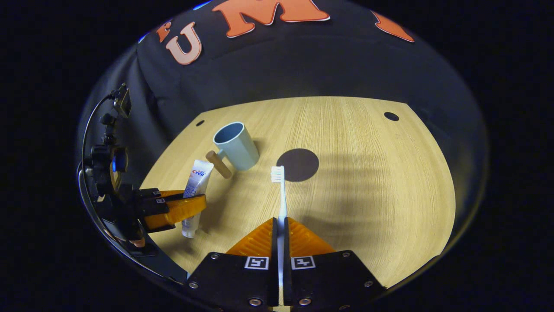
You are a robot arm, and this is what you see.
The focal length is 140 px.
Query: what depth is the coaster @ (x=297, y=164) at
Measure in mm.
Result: Close to 301 mm.
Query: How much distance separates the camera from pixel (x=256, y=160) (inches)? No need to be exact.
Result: About 13 in from the camera.
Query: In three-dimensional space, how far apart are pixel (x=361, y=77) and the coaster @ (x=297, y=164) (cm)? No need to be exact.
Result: roughly 43 cm
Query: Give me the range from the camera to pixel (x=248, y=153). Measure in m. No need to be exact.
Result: 0.30 m from the camera.
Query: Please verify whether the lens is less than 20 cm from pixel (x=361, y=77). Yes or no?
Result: no
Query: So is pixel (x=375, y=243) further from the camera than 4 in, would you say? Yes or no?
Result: yes
